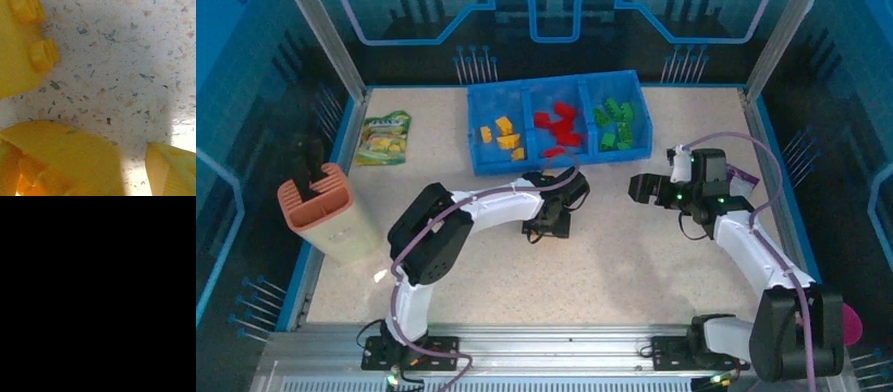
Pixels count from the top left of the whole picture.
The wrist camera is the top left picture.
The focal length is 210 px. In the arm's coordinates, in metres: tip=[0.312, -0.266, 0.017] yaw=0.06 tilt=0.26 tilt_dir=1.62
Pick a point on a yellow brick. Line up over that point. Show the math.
Yellow brick: at (64, 158)
Going straight down, the gripper lands at: (82, 153)
Error right in the image ≈ -0.007 m
Error up in the image ≈ 0.008 m, after correcting for the viewing angle (in raw pixels, the point is below the landing spot)
Image right, in the arm's axes = (cos(yaw), sin(yaw)) = (cos(0.06), sin(0.06)) = (0.998, 0.060)
Image up, in the arm's axes = (-sin(yaw), cos(yaw)) = (-0.060, 0.998)
Move = error right × image right + error up × image up = -0.007 × (0.998, 0.060) + 0.008 × (-0.060, 0.998) = (-0.007, 0.008) m
Target = tip + move = (0.312, -0.266) + (-0.007, 0.008) = (0.305, -0.258) m
Length of the move = √((-0.007)² + 0.008²) = 0.011 m
Lined up already (within 0.02 m)? 0.011 < 0.02, so yes
